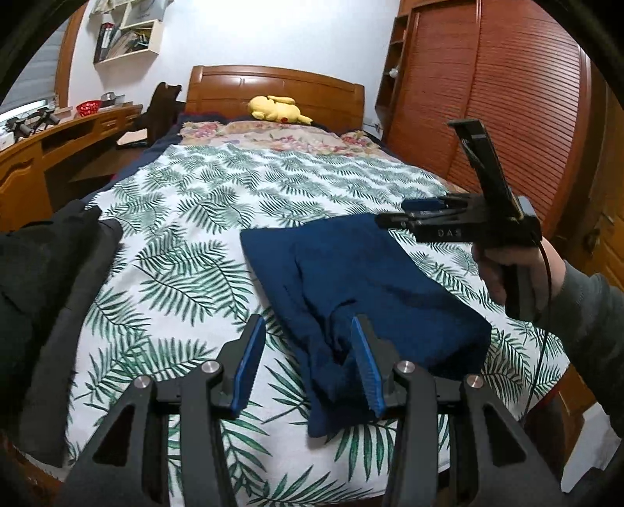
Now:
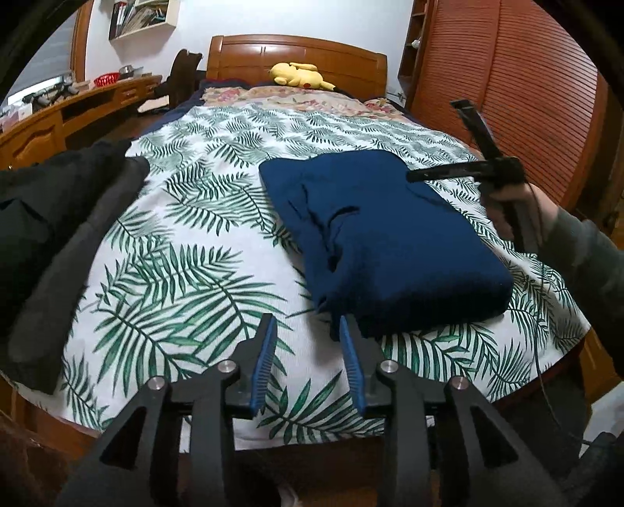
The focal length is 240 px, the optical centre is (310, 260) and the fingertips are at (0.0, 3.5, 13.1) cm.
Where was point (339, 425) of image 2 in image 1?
[315, 499]
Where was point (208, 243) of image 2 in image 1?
[184, 335]
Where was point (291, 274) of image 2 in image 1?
[265, 376]
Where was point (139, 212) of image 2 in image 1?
[115, 293]
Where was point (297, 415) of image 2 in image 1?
[278, 496]
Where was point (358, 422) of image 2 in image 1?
[331, 497]
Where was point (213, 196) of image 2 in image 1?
[187, 271]
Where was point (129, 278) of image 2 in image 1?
[115, 376]
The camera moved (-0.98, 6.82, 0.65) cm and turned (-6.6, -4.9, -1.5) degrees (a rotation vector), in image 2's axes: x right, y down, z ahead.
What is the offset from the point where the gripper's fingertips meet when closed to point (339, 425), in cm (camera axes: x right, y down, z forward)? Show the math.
Same point in image 1: (315, 499)
Lens distortion: too large to triangulate
Estimated depth ≈ 13.5 cm
Right of the camera ≈ 2.0 cm
Down from the camera ≈ 11.3 cm
Offset = (right, down, depth) − fingertips = (2.0, 11.3, 13.5) − (0.0, 3.5, 13.1) = (2.0, 7.8, 0.4) cm
Would closing now pinch that exact spot? no
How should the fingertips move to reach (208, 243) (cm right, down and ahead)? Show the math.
Same point in image 1: (184, 335)
Lens distortion: too large to triangulate
Estimated depth ≈ 23.3 cm
Right of the camera ≈ -10.5 cm
Down from the camera ≈ -1.8 cm
Offset = (right, down, depth) − fingertips = (-10.5, -1.8, 23.3) − (0.0, 3.5, 13.1) = (-10.5, -5.3, 10.2) cm
Would closing now pinch that exact spot? no
